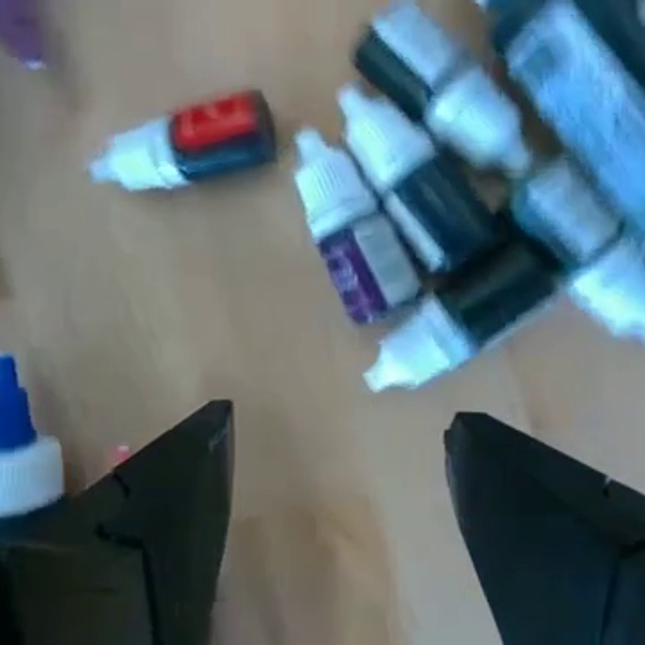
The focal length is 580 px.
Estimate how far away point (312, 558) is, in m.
0.163
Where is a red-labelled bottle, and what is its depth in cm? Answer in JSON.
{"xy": [205, 142], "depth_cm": 14.0}
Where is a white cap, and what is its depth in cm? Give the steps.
Location: (387, 142)
Endpoints: (352, 148), (399, 113)
Size in pixels = √((399 − 352)² + (148 − 113)²) = 59 px
Physical size ≈ 1.3 cm
Depth = focal length × physical size ÷ size in pixels = 580 × 1.3 ÷ 59 = 12.8 cm
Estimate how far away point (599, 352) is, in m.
0.143
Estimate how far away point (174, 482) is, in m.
0.072
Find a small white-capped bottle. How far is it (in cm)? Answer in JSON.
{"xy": [416, 63], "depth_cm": 12.9}
